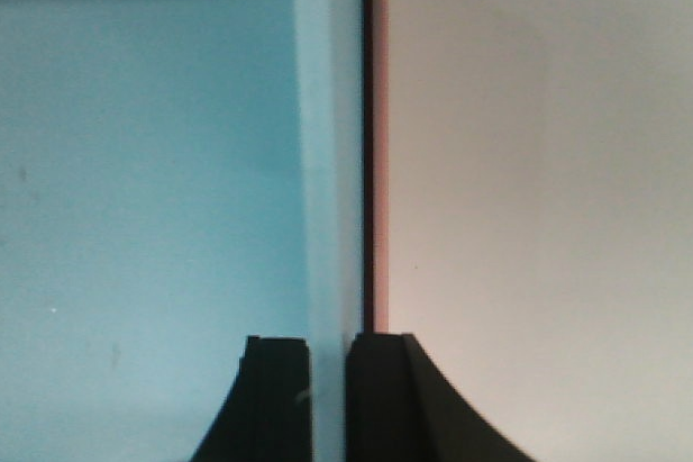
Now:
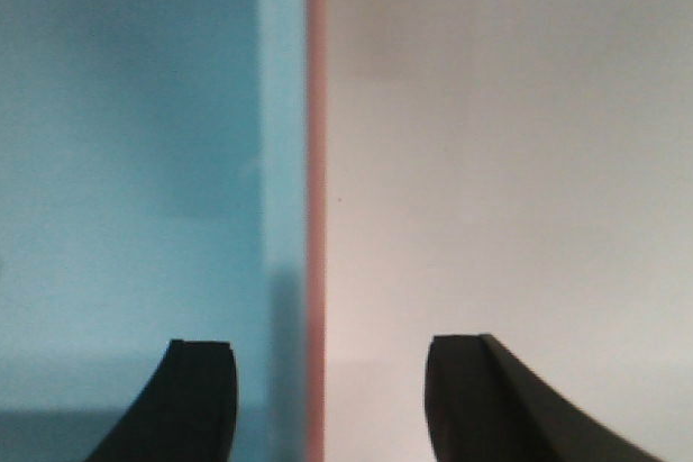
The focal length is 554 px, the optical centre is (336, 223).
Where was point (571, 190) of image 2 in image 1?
[609, 262]
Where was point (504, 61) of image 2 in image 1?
[550, 165]
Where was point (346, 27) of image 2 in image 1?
[429, 142]
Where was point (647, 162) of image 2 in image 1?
[672, 241]
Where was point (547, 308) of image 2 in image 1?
[595, 357]
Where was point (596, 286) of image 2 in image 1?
[636, 340]
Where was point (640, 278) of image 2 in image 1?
[674, 334]
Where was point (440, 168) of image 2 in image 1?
[502, 243]
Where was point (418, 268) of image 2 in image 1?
[486, 320]
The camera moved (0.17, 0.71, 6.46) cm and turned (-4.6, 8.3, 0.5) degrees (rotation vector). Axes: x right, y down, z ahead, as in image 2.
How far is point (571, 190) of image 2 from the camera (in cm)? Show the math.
Match in image 1: (609, 262)
Lens distortion: small
With the camera's turn undone = (609, 262) rotated by (4.6, -8.3, -0.5) degrees = (515, 215)
Shift in x = 515 − 571 = -56 px
Pixels from centre = 515 − 336 = 179 px
Depth = (focal length × move right − pixels from centre × move ahead) / shift = (554 × 0.17 − 179 × 6.46) / (-56) = (94.18 − 1156.34) / (-56) = -1062.16 / (-56) = 19.0 cm
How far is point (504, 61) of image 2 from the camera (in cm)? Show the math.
Match in image 1: (550, 165)
Lens distortion: small
With the camera's turn undone = (550, 165) rotated by (4.6, -8.3, -0.5) degrees = (463, 122)
Shift in y = 122 − 61 = 61 px
Pixels from centre = 122 − 223 = -101 px
Depth = (focal length × move down − pixels from centre × move ahead) / shift = (554 × 0.71 − (-101) × 6.46) / 61 = (393.34 − (-652.46)) / 61 = 1045.8 / 61 = 17.1 cm
